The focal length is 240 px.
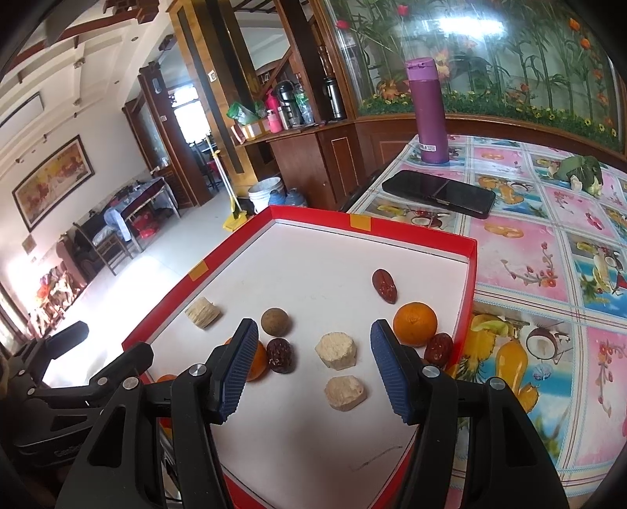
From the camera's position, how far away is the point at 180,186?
326.9cm

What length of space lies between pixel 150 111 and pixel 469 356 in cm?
413.1

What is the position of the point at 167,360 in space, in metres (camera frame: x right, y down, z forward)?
(-0.141, 0.097, 0.191)

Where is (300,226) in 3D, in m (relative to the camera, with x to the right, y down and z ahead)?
(-0.015, -0.045, 0.312)

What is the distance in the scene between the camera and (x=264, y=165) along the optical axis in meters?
2.01

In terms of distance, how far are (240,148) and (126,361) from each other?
2104 mm

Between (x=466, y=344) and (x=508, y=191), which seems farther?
(x=508, y=191)

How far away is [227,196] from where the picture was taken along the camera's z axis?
3.22 metres

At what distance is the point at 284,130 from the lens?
153.7 centimetres

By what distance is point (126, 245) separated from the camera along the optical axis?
2812 mm

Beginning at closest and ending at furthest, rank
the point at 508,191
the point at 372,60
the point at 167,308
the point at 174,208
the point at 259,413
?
the point at 259,413, the point at 167,308, the point at 508,191, the point at 372,60, the point at 174,208

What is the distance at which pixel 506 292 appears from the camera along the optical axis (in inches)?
6.46

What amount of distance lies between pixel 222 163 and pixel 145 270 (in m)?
1.47

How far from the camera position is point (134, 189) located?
302.7 cm

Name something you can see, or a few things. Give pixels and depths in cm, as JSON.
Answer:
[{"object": "date", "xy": [279, 355], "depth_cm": 15.9}, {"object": "tall purple metal flask", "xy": [429, 111], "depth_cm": 35.2}, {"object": "red tray", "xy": [466, 269], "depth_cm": 19.3}]

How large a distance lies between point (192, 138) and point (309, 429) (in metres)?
4.12

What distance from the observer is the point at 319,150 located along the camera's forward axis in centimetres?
136.9

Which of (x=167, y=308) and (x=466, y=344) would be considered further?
(x=167, y=308)
